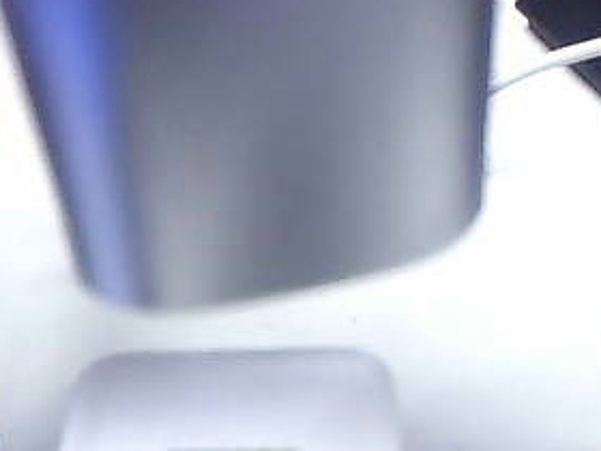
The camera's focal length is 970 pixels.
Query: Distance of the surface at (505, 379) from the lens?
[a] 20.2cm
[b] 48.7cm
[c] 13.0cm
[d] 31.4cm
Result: a
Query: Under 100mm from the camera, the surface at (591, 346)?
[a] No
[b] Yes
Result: a
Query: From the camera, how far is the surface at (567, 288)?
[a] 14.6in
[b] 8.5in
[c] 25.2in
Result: b
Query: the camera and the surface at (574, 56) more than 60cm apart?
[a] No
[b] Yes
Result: a
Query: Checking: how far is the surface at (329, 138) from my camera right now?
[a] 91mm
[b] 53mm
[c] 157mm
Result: b
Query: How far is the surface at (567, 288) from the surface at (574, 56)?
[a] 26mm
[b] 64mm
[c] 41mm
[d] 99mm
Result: b
